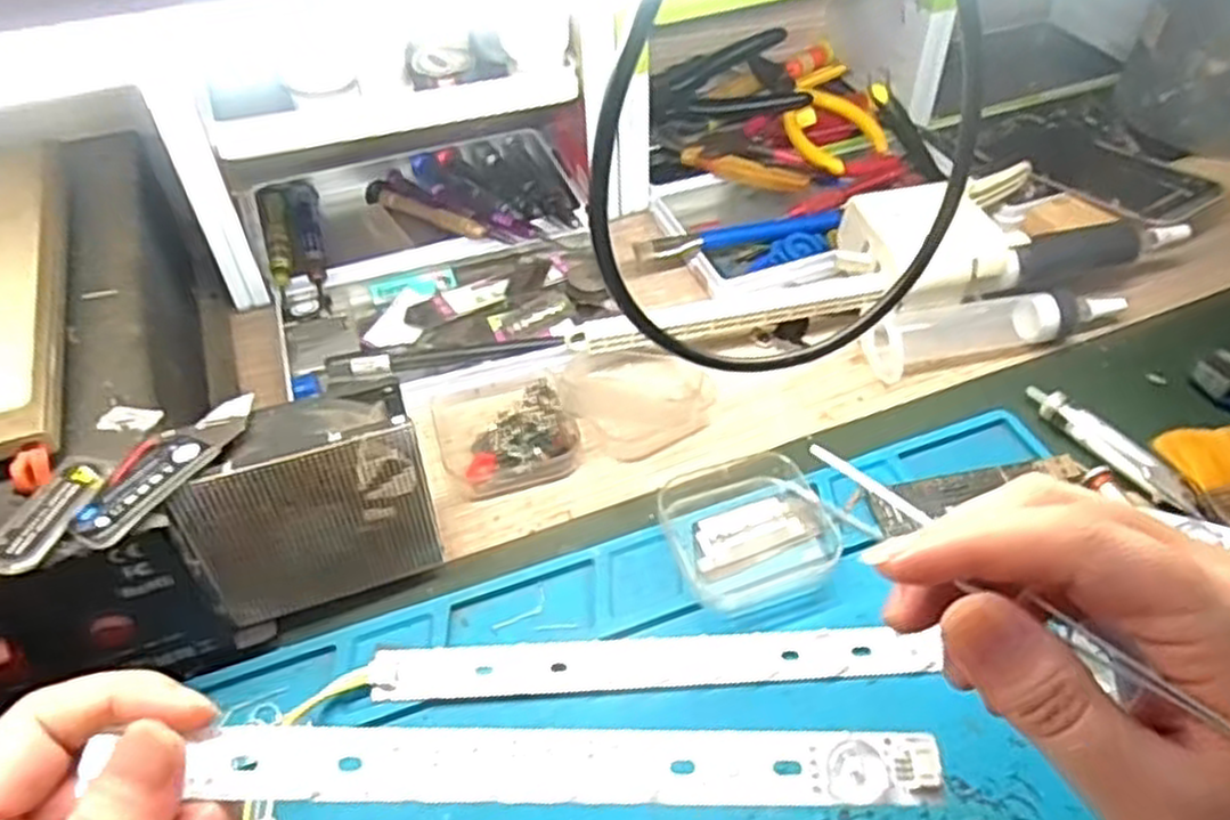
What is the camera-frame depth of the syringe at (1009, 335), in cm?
44.9
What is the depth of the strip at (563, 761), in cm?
22.8
